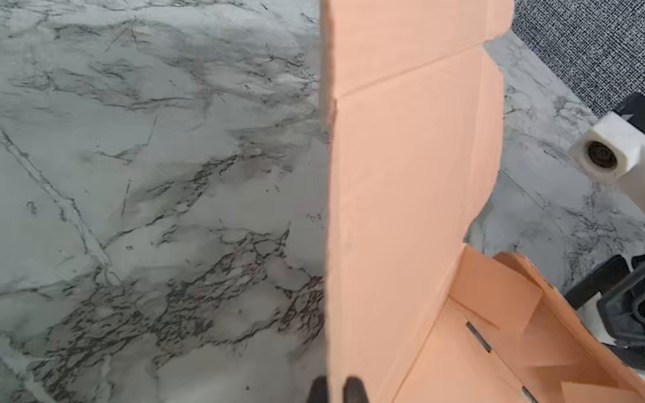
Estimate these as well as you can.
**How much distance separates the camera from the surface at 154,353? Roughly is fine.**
18 centimeters

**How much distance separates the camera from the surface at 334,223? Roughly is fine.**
8 centimeters

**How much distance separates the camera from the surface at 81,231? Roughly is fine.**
19 centimeters

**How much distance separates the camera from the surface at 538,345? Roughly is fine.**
24 centimeters

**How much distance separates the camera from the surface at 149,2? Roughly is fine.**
31 centimeters

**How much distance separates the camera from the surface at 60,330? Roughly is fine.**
17 centimeters

